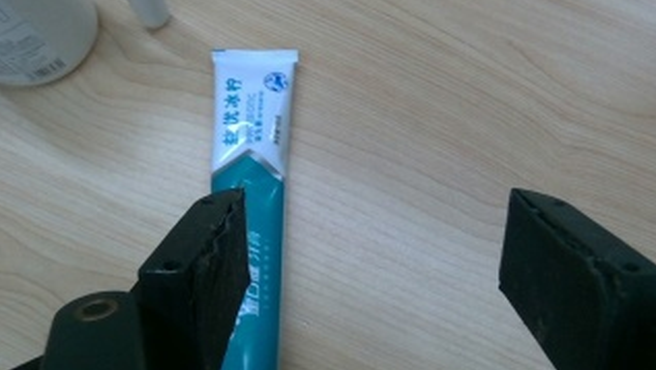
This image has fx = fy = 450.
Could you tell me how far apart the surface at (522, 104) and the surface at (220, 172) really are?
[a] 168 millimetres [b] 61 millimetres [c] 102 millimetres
a
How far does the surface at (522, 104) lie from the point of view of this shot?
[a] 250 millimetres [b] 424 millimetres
a
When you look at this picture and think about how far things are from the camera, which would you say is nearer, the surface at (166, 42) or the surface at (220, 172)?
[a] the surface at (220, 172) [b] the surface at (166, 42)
a
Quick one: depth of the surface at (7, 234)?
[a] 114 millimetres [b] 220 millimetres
b
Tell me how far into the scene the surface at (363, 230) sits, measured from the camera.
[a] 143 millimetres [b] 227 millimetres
b
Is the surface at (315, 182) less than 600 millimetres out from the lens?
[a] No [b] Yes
b
